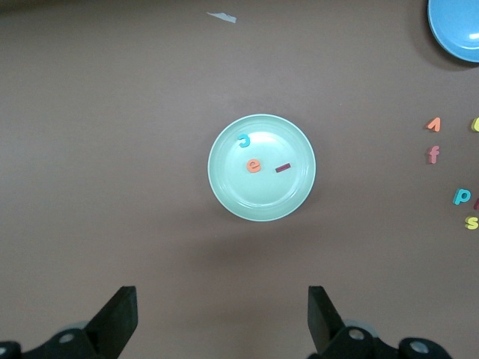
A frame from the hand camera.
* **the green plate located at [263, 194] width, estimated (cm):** 19.6
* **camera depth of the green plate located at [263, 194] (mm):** 555
